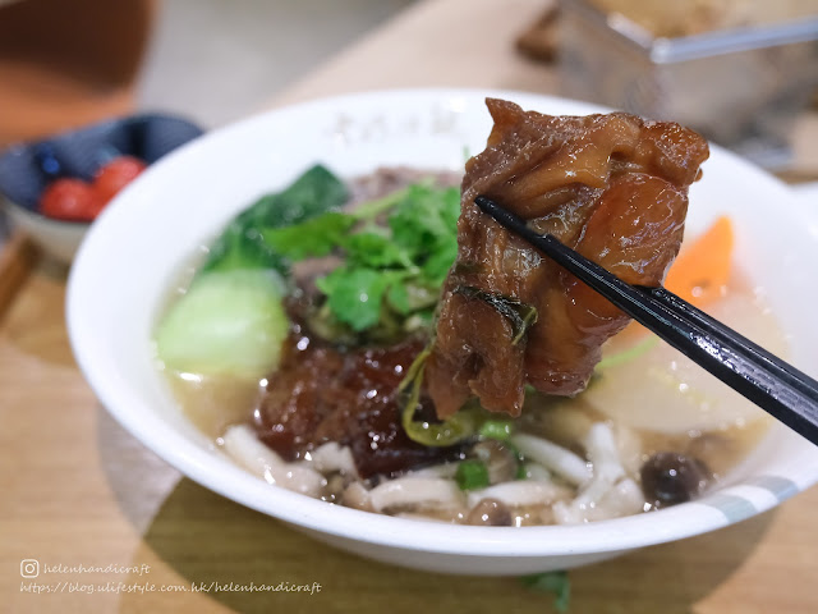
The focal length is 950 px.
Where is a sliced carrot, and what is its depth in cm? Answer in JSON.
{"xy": [697, 271], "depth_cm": 30.3}
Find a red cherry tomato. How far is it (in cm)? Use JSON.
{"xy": [70, 201], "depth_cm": 36.2}
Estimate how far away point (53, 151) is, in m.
0.395
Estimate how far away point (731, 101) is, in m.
0.409
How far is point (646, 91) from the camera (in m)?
0.391
